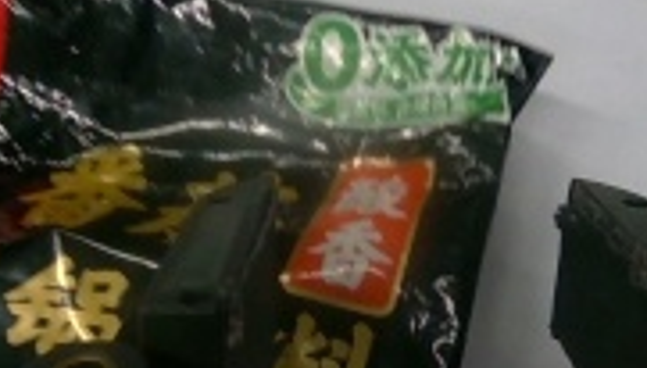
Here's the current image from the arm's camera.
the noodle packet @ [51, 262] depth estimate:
123 millimeters
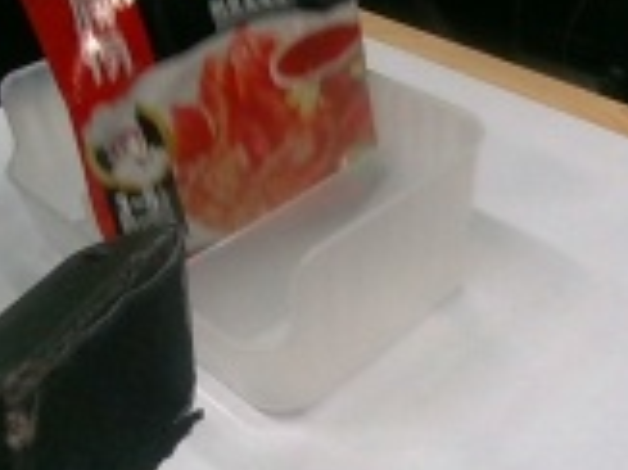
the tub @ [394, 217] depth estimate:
335 millimeters
